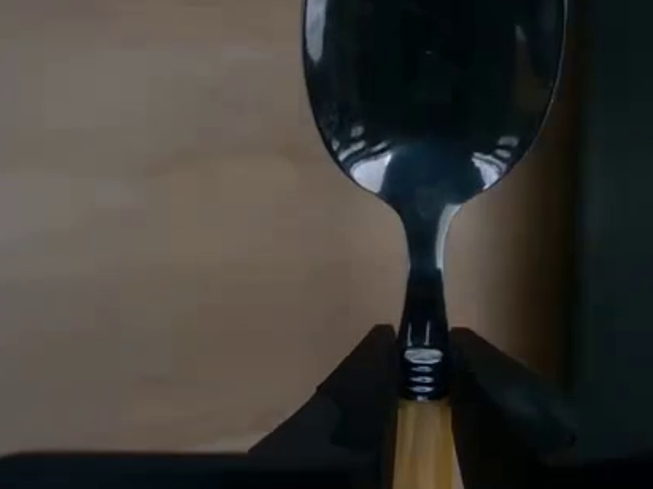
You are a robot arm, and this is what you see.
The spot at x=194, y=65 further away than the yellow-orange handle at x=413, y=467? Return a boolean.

True

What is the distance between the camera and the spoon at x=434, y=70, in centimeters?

8.8 cm.

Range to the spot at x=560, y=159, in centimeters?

13.7 cm.

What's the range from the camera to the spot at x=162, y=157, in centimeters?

11.8 cm.

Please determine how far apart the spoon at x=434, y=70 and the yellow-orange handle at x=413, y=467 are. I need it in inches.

2.8 in.

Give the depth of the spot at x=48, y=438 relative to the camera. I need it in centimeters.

12.3 cm.

